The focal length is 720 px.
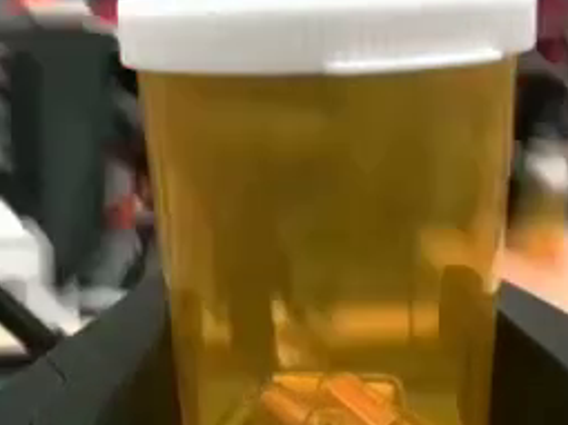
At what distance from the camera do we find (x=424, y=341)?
0.082m

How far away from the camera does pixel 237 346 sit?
0.274 ft

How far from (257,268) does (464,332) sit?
0.083 ft

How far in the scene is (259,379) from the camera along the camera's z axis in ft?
0.277

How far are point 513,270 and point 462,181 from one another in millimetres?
465

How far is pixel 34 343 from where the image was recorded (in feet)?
2.044

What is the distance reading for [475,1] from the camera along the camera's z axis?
0.226ft

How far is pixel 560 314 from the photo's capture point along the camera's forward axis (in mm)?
88

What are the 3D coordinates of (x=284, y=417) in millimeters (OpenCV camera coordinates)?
(0, 24, 85)

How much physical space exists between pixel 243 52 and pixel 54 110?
0.428 ft

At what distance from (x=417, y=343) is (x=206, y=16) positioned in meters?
0.043

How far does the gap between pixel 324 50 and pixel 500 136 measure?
0.075 ft

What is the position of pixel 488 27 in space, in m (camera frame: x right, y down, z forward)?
(0.020, -0.018, 0.071)

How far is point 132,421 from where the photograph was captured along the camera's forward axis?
7.2 centimetres

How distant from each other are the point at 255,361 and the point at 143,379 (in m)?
0.014

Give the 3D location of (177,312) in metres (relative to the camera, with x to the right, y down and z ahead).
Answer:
(-0.013, 0.012, 0.086)

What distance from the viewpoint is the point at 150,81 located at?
3.03 inches

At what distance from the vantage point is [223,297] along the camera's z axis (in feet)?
0.267

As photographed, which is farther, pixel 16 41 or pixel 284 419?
pixel 16 41

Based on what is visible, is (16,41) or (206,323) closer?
(206,323)

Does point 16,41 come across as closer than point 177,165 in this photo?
No
